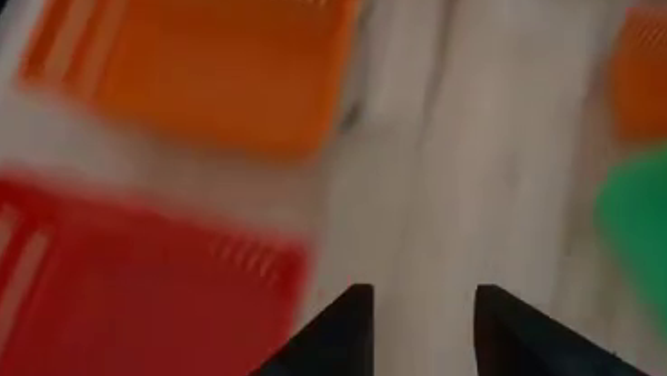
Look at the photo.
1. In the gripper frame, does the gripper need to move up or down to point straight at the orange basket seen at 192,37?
Up
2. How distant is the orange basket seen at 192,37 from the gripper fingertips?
About 28.9 centimeters
